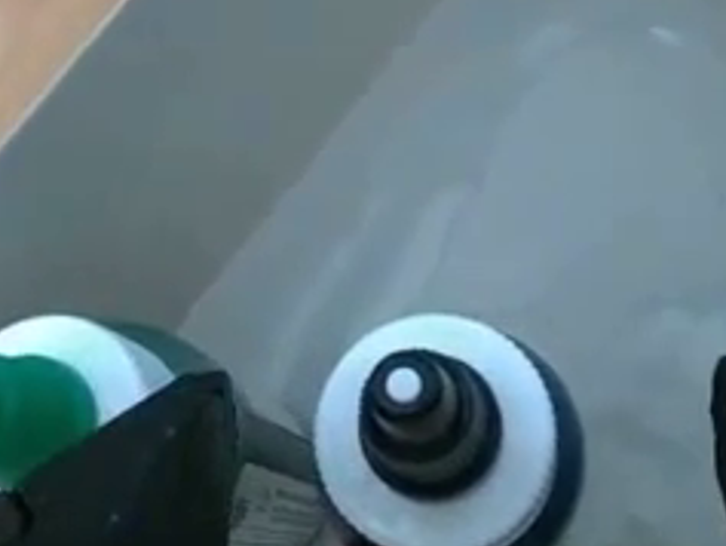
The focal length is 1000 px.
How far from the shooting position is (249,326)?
0.706 ft

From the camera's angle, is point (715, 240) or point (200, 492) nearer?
point (200, 492)

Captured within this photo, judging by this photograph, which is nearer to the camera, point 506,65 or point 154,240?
point 154,240

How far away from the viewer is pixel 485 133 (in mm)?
218

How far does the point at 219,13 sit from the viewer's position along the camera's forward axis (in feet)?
0.557

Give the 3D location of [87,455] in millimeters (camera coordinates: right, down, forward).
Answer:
(-23, 15, 83)

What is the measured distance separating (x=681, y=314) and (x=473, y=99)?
65 mm

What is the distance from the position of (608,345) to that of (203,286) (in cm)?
8.5

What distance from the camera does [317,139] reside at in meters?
0.221

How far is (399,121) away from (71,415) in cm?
13.3

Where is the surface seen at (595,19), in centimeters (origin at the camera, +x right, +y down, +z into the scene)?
(5.3, -5.7, 22.0)

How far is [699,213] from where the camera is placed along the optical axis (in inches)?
8.06

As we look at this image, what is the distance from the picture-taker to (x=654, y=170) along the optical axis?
209mm

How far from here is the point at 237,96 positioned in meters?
0.189

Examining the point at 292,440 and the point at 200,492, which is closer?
the point at 200,492

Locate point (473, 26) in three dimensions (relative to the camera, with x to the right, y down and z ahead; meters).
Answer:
(0.025, -0.057, 0.225)

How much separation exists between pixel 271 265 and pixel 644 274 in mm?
79

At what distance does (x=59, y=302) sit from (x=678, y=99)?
0.134 metres

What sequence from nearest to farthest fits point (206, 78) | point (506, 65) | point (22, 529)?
point (22, 529) → point (206, 78) → point (506, 65)

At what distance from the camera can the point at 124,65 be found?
156 millimetres

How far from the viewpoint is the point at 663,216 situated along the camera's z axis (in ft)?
0.676

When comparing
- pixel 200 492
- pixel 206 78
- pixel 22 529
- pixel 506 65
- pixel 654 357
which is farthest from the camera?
pixel 506 65

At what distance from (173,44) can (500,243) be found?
0.083 metres
